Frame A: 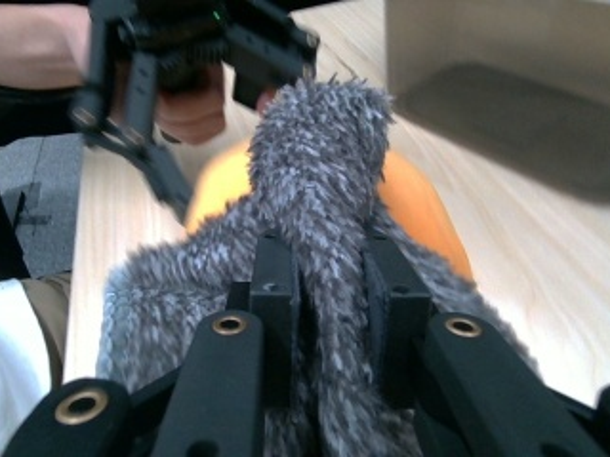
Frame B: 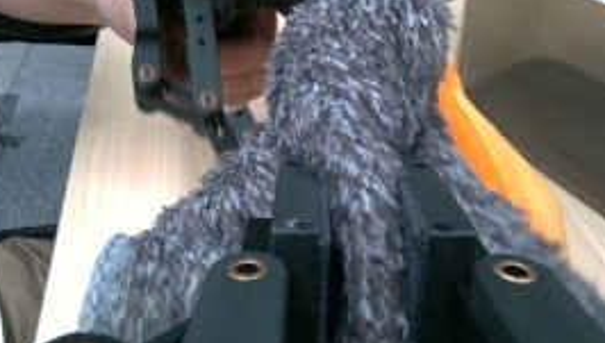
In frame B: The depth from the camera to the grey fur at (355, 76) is 9.9 centimetres.
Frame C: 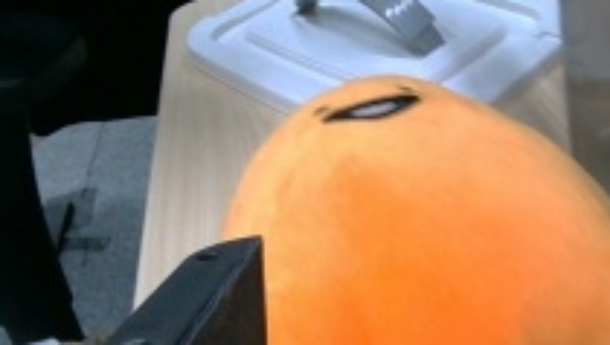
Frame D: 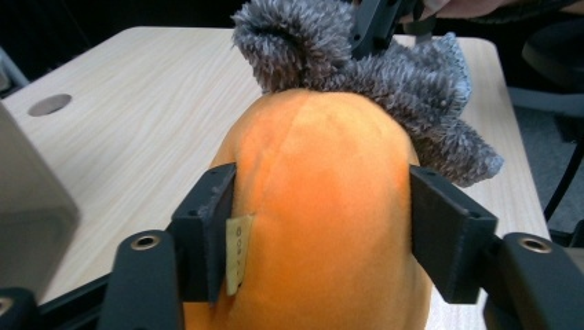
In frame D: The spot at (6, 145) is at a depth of 17.6 centimetres.
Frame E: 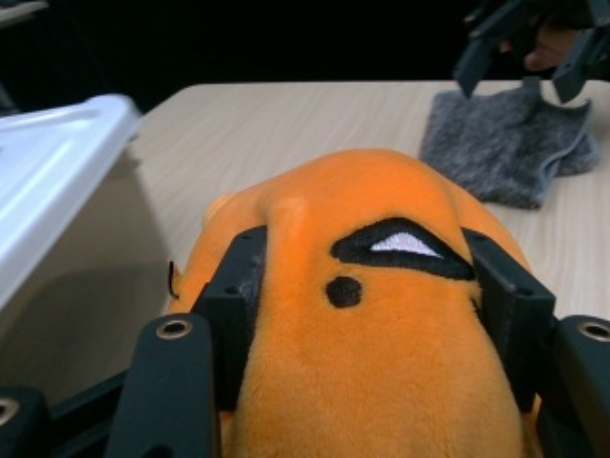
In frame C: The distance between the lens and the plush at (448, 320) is 13.0 centimetres.
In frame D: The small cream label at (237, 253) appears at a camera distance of 7.2 centimetres.
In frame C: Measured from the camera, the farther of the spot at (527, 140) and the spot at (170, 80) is the spot at (170, 80).
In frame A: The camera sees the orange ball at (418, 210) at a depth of 14.8 centimetres.
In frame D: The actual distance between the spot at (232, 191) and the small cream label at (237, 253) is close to 1.8 centimetres.
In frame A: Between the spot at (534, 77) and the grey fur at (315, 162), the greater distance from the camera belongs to the spot at (534, 77).
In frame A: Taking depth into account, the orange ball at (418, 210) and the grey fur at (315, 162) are 6.1 centimetres apart.
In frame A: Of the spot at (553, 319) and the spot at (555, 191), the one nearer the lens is the spot at (553, 319).
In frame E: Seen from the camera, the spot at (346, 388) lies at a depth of 7.2 centimetres.
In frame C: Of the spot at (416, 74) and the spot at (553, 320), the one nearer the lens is the spot at (553, 320).
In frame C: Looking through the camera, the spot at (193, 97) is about 42.7 centimetres away.
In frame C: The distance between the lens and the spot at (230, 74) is 42.0 centimetres.
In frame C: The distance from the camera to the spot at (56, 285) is 55.1 centimetres.
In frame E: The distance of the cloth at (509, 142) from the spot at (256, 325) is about 33.8 centimetres.
